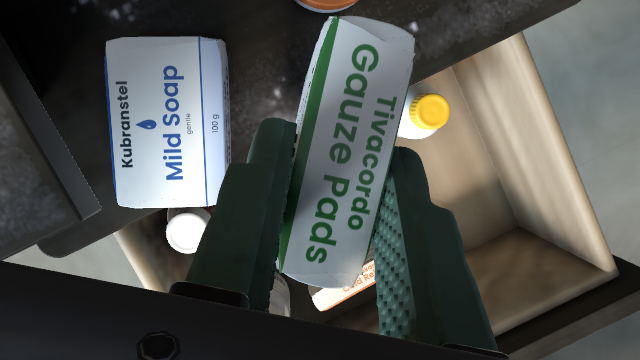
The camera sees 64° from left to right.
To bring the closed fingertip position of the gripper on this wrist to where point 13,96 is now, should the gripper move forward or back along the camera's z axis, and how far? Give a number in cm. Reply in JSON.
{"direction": "forward", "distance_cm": 5.3}

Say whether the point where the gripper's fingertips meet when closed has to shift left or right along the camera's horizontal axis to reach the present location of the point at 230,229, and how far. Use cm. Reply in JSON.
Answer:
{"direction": "left", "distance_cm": 2.1}

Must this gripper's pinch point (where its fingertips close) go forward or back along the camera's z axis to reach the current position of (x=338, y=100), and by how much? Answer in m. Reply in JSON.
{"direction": "back", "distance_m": 0.024}

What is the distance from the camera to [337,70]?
12.8cm

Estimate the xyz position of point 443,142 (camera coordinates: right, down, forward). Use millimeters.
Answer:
(125, -38, 519)

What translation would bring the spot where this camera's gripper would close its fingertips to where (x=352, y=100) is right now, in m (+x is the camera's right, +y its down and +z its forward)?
(0.004, -0.015, -0.023)

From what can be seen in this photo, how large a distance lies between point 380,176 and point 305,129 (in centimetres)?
2.3

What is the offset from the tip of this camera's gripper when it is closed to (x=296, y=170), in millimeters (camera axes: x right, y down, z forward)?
(-10, 3, -22)

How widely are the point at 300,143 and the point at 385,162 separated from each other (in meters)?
0.02

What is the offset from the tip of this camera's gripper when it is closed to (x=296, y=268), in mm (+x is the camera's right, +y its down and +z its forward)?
(-10, 29, -18)

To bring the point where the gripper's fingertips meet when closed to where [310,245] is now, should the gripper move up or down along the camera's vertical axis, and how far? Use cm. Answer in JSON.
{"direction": "down", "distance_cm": 2.2}

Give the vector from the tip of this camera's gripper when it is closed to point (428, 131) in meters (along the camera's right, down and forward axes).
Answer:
(0.083, -0.034, 0.262)

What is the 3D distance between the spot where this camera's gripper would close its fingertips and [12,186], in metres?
0.14

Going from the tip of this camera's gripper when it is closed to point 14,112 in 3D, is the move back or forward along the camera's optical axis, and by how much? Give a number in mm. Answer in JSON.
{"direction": "forward", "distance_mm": 50}

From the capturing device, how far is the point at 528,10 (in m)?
0.31

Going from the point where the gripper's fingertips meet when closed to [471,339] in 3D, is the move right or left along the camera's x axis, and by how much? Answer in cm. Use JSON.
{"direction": "right", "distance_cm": 2.2}

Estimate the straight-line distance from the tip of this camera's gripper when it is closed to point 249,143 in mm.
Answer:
166

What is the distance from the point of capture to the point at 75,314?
0.06 m

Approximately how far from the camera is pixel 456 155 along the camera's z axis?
0.52 m

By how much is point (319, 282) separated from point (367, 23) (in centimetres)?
6.8
